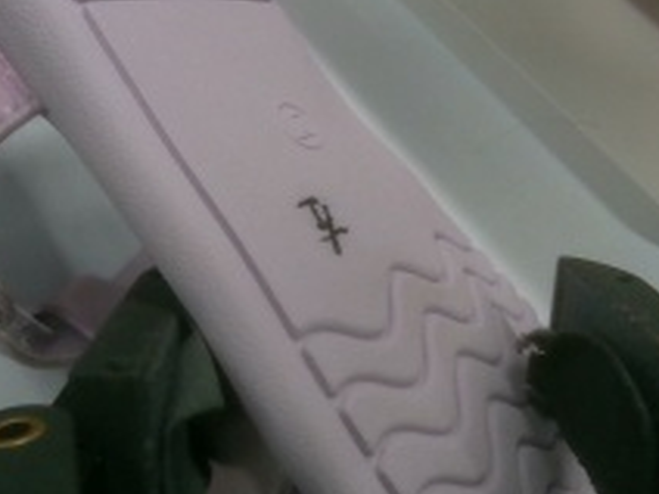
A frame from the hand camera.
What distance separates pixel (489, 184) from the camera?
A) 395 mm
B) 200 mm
B)
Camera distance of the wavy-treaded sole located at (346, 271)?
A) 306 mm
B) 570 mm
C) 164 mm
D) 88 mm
D)
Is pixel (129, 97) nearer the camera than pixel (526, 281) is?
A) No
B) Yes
B)
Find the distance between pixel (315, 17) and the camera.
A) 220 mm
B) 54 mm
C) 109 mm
A)
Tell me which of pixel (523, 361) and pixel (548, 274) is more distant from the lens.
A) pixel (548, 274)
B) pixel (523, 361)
A)
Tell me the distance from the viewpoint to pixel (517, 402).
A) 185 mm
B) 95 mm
B)
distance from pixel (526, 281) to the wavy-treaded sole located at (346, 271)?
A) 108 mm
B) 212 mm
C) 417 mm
A)
